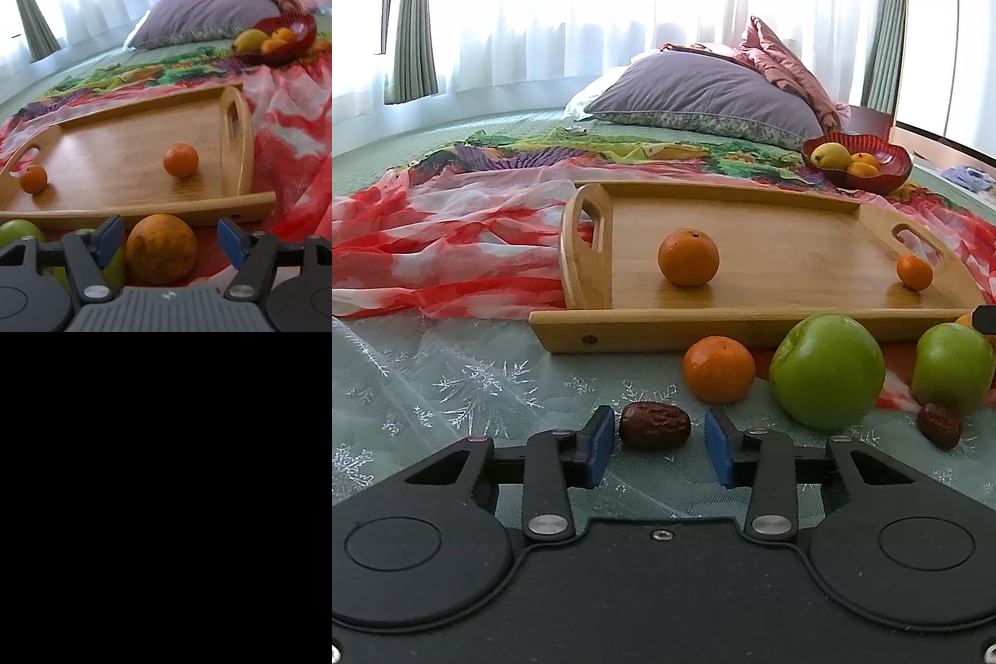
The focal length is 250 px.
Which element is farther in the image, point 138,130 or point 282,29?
point 282,29

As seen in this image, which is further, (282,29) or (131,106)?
(282,29)

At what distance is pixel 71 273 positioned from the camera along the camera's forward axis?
0.214 feet

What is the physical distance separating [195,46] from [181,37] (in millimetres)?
120

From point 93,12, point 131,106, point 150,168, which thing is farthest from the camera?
point 93,12

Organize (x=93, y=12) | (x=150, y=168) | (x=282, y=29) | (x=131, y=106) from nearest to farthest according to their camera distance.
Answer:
(x=150, y=168) → (x=131, y=106) → (x=282, y=29) → (x=93, y=12)

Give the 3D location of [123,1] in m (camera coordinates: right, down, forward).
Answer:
(-0.300, -1.127, 1.425)

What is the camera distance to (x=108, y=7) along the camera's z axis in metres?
1.465

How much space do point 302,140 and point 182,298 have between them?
0.238 metres

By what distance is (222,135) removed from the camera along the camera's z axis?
28.2 cm

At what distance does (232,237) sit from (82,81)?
0.950m

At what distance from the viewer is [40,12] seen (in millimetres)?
1403

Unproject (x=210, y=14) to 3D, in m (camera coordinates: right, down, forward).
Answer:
(0.165, -0.569, 0.804)

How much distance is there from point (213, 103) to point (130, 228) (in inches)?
9.27

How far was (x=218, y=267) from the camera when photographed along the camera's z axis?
16.6cm

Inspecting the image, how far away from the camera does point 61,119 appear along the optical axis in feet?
1.764

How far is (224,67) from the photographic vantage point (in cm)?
49.1

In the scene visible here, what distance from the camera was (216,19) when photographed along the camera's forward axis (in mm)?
791

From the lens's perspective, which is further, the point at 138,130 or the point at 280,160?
the point at 138,130

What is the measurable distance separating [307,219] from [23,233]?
9.43 inches

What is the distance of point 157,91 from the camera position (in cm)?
49.6

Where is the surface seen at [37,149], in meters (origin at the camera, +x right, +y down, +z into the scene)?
(-0.235, -0.029, 0.413)

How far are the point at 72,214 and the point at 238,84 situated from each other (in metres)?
0.296
